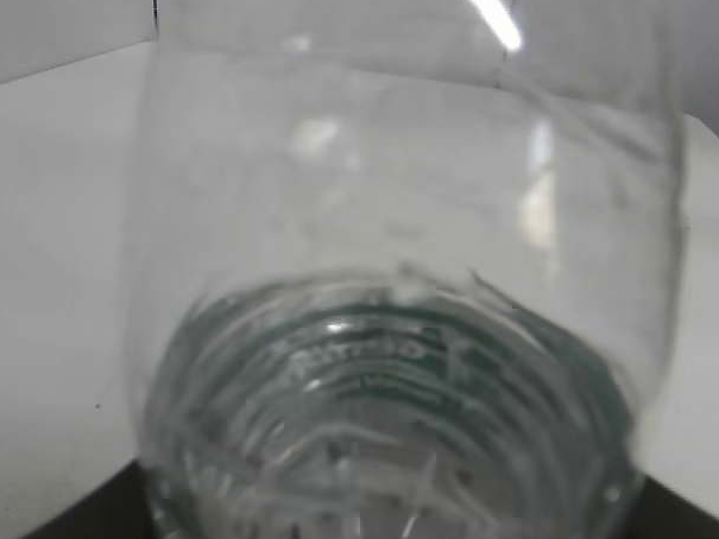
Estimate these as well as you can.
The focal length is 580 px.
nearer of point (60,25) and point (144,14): point (60,25)
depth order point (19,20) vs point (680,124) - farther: point (680,124)
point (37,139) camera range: 36.7 cm
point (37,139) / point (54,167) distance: 5.2 cm
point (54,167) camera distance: 33.1 cm
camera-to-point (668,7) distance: 57.4 cm
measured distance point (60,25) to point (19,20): 4.5 cm
